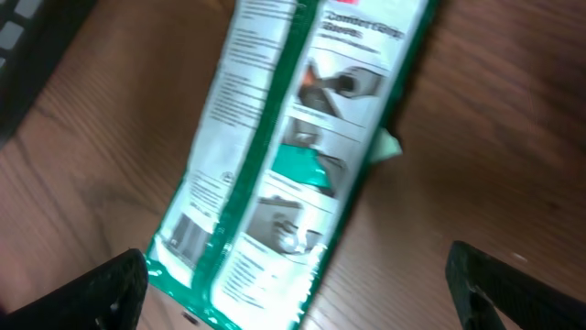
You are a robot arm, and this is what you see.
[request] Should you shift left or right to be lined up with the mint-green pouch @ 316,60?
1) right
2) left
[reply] 1
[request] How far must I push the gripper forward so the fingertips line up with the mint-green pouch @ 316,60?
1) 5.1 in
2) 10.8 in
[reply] 1
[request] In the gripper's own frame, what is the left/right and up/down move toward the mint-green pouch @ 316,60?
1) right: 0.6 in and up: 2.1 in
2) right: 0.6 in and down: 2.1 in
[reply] 1
